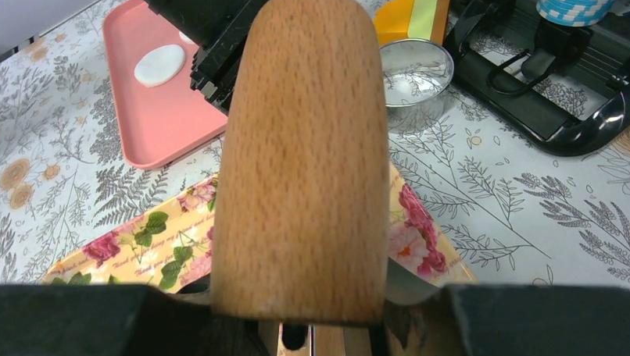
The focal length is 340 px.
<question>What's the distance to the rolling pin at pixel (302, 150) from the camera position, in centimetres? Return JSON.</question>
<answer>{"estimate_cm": 5.9}</answer>
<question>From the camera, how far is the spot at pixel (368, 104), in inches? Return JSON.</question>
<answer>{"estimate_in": 2.7}</answer>
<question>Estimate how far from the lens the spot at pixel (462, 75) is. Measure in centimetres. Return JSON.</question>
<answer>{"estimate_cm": 26.2}</answer>
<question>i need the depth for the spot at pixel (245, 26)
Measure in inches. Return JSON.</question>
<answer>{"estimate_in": 7.8}</answer>
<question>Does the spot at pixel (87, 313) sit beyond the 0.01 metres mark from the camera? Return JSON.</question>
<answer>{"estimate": true}</answer>
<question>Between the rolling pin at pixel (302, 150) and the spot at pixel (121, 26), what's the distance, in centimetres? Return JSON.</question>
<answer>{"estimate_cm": 51.5}</answer>
